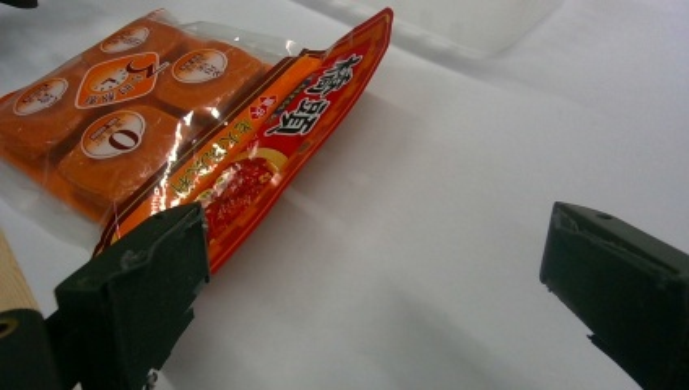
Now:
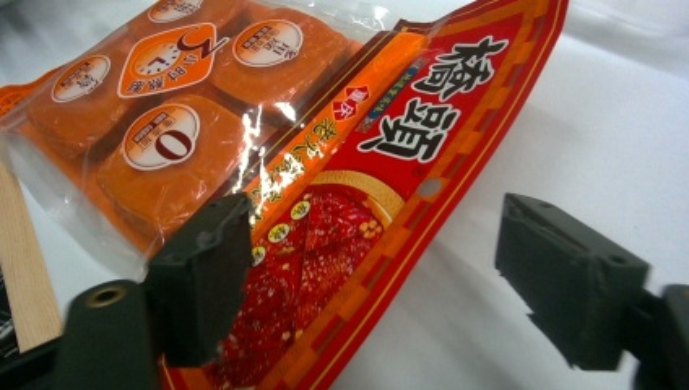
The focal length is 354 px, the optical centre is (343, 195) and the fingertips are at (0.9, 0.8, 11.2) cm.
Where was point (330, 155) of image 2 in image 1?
[246, 142]
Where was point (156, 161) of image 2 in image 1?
[110, 151]
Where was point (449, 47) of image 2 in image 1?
[332, 65]
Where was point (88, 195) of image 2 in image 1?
[48, 188]
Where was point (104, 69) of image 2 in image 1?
[62, 88]
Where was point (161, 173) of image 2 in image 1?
[114, 160]
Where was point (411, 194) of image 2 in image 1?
[292, 153]
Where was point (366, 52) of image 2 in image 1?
[275, 71]
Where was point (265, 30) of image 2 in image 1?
[198, 56]
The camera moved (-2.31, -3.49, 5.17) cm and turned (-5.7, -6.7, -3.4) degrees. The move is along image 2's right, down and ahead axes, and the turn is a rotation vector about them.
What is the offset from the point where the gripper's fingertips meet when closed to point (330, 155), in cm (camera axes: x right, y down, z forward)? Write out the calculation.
In image 1: (246, 142)
Lens distortion: small
Without the rotation = (246, 142) rotated by (5.7, 6.7, 3.4) degrees = (292, 103)
Parallax in y = 103 - 155 = -52 px
Pixels from centre = 103 - 195 = -92 px
Depth = (focal length * move down - pixels from centre * move ahead) / parallax = (354 * (-3.49) - (-92) * 5.17) / (-52) = (-1235.46 - (-475.64)) / (-52) = -759.82 / (-52) = 14.6 cm
Right of the camera = (x - centre x) * depth / focal length = (330 - 343) * 14.6 / 354 = -0.5 cm
Down from the camera = (y - centre y) * depth / focal length = (155 - 195) * 14.6 / 354 = -1.6 cm
From the fingertips = (right, down, depth) - fingertips = (-0.5, -1.6, 14.6) - (0.9, 0.8, 11.2) = (-1.4, -2.4, 3.4) cm
Between the fingers? no
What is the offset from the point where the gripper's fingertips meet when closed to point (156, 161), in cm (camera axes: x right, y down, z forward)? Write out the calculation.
In image 1: (110, 151)
Lens distortion: small
Without the rotation = (110, 151) rotated by (5.7, 6.7, 3.4) degrees = (166, 107)
Parallax in y = 107 - 161 = -54 px
Pixels from centre = 107 - 195 = -88 px
Depth = (focal length * move down - pixels from centre * move ahead) / parallax = (354 * (-3.49) - (-88) * 5.17) / (-54) = (-1235.46 - (-454.96)) / (-54) = -780.5 / (-54) = 14.5 cm
Right of the camera = (x - centre x) * depth / focal length = (156 - 343) * 14.5 / 354 = -7.7 cm
Down from the camera = (y - centre y) * depth / focal length = (161 - 195) * 14.5 / 354 = -1.4 cm
From the fingertips = (right, down, depth) - fingertips = (-7.7, -1.4, 14.5) - (0.9, 0.8, 11.2) = (-8.6, -2.2, 3.3) cm
Between the fingers? no
